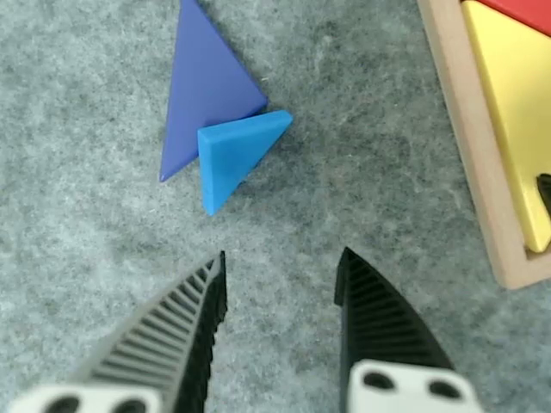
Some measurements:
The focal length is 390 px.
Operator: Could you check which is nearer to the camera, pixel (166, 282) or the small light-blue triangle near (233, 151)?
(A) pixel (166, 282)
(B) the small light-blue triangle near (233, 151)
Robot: (B)
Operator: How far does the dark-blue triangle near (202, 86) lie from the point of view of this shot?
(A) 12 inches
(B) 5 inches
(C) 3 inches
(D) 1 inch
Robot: (B)
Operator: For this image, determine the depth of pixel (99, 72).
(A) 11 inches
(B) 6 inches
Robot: (B)
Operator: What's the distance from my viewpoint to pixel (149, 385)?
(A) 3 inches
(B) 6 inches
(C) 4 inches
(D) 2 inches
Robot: (A)
